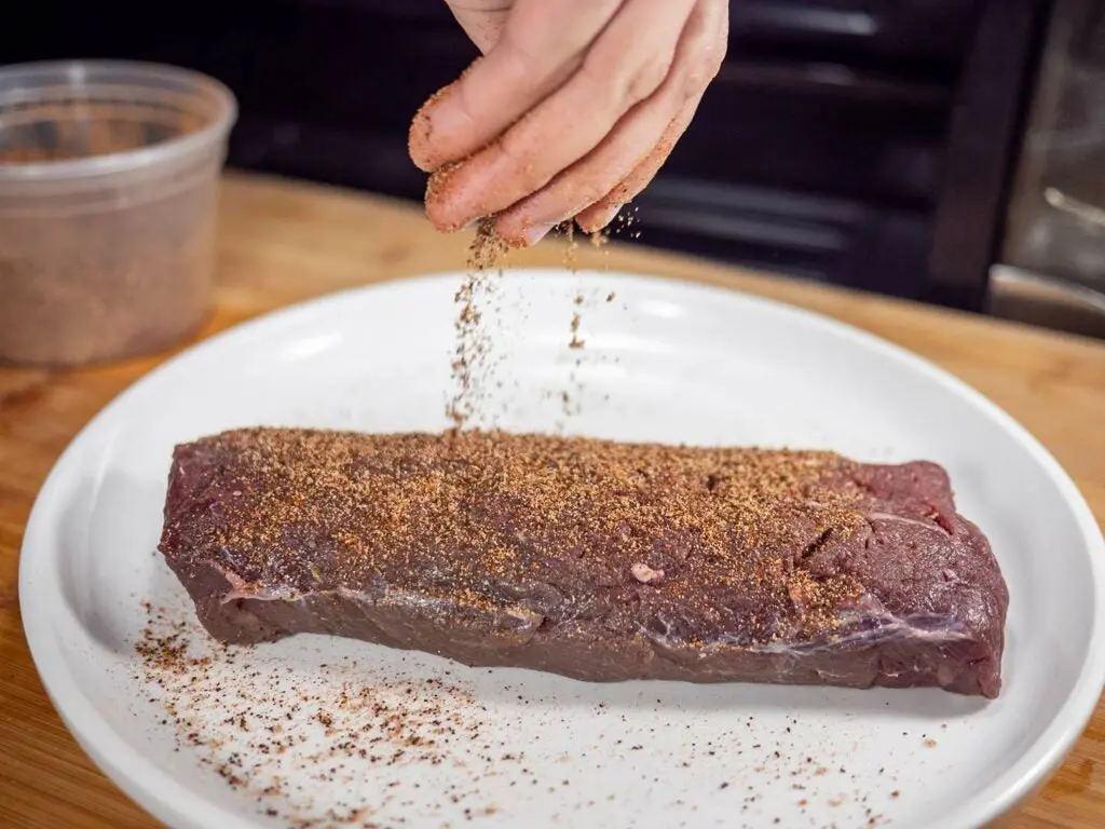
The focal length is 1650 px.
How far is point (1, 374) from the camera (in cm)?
62.4
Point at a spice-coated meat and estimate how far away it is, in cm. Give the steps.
Location: (591, 555)
Endpoints: (167, 521), (1003, 588)
Size in the image = √((1003 - 167)² + (588 - 521)²) = 839 px
True size ≈ 24.5 cm
Distance from the camera = focal length × true size / size in the image = 1650 × 24.5 / 839 = 48.2 cm
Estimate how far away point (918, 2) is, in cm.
70.9
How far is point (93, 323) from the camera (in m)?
0.619
